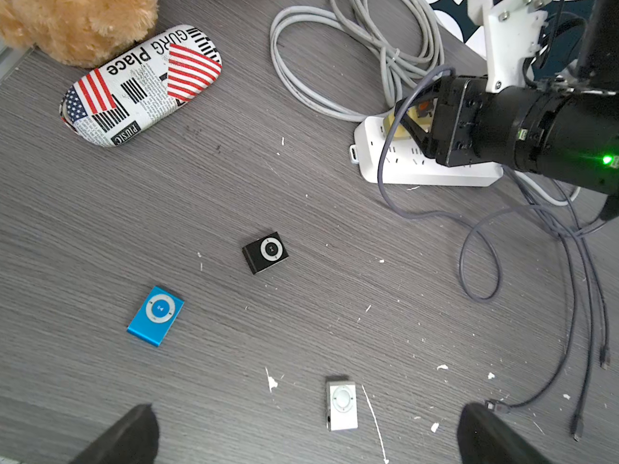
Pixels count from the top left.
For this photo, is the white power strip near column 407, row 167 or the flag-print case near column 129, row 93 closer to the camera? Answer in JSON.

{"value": "flag-print case"}

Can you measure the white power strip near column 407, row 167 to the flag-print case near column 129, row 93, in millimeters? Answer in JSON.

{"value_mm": 304}

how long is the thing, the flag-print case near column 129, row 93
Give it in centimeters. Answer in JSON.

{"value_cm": 15.9}

